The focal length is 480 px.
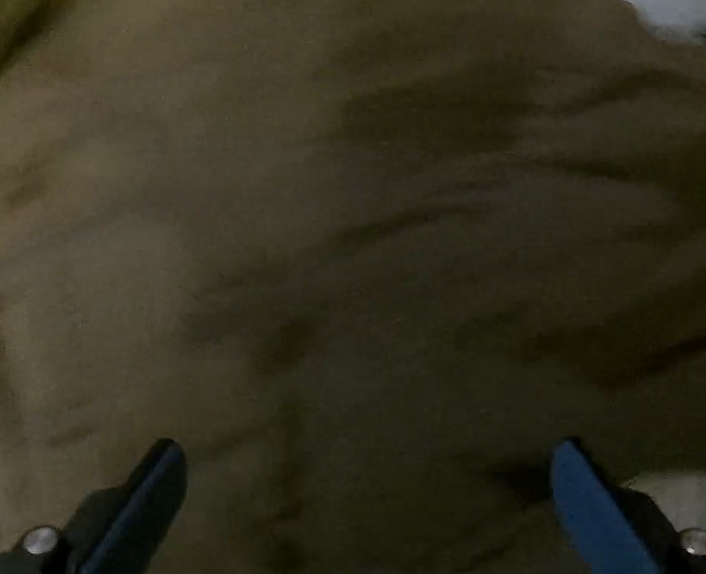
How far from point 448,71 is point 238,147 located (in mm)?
101

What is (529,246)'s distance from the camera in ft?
0.60

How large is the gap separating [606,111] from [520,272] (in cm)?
8.4

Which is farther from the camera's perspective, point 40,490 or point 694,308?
point 40,490

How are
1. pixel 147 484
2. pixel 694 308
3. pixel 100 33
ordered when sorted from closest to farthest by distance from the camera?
pixel 147 484, pixel 694 308, pixel 100 33

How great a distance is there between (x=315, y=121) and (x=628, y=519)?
0.625ft

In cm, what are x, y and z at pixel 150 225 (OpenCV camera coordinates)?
(-9.9, -3.1, 21.8)

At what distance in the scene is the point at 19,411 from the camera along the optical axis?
23.2 cm

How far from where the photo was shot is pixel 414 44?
0.20 m

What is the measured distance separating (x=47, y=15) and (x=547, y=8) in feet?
0.86

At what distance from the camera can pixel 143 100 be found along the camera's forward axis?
215 millimetres

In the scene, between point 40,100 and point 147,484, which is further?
point 40,100

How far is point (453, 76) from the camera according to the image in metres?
0.19

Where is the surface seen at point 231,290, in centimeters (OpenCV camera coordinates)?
(-5.5, 0.1, 20.9)

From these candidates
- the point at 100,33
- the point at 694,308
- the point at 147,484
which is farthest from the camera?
the point at 100,33

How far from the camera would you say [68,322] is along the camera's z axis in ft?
0.74

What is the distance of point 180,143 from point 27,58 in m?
0.12

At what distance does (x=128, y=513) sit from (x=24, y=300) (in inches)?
8.39

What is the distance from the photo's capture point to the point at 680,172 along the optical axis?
0.17 m

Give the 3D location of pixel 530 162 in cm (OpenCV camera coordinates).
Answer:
(7.4, -5.3, 18.6)

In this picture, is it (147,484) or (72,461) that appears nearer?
(147,484)

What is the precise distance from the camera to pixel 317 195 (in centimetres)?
20.4

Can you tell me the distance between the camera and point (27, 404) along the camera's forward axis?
9.10 inches
